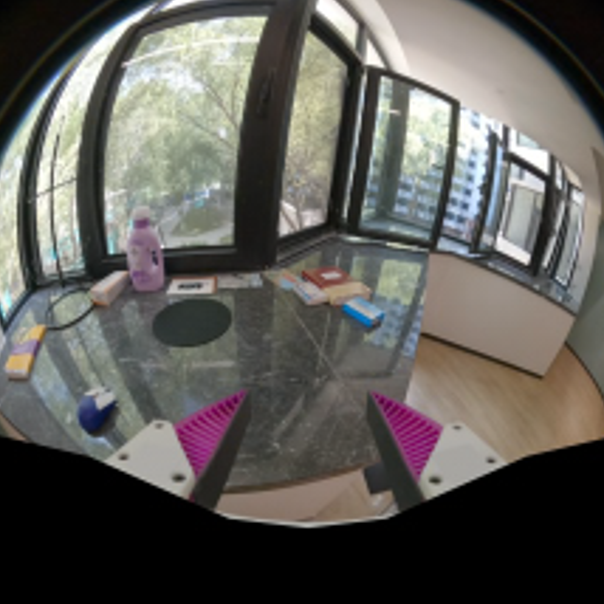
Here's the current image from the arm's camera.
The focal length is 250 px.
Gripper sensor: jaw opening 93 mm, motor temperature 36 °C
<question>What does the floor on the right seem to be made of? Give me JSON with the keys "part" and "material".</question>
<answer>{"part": "floor", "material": "wood or wood-look laminate"}</answer>
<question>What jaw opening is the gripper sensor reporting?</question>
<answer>93 mm</answer>
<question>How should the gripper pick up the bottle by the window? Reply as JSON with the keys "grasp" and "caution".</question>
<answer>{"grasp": "close the jaws around the middle of the body and lift it straight up", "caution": "keep it upright and avoid squeezing hard, in case it holds liquid"}</answer>
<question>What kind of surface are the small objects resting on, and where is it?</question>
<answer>They are on a dark, shiny, stone-like countertop beside some windows.</answer>
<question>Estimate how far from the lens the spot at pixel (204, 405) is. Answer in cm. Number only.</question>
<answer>38.8</answer>
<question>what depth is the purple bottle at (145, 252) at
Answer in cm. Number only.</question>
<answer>63.2</answer>
